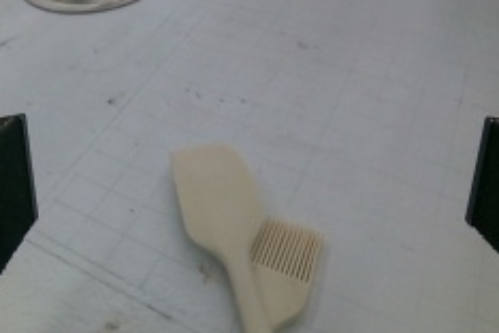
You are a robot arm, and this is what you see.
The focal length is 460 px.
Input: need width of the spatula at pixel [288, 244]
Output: about 0.027 m
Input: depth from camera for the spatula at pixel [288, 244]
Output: about 0.231 m
